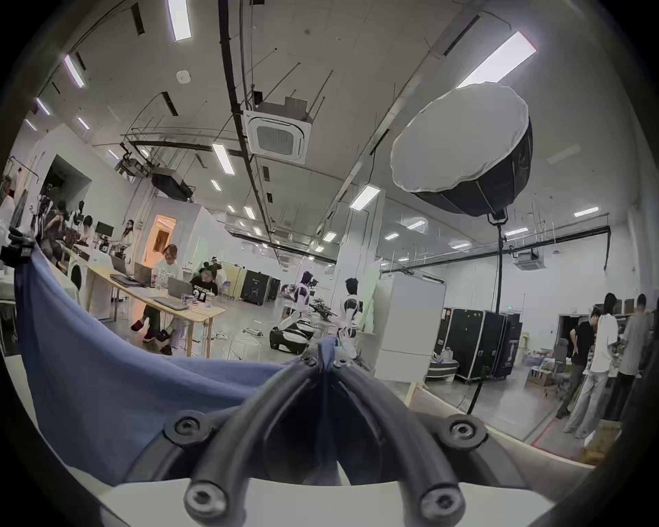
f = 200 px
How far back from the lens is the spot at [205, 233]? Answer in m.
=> 6.21 metres
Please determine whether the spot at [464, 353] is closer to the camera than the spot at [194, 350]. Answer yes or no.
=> no
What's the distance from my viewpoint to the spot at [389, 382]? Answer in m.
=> 2.68 metres
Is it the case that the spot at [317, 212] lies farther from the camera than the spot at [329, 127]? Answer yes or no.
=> yes
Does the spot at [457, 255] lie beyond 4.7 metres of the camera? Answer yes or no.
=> yes
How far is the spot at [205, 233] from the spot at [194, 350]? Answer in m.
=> 5.37 metres
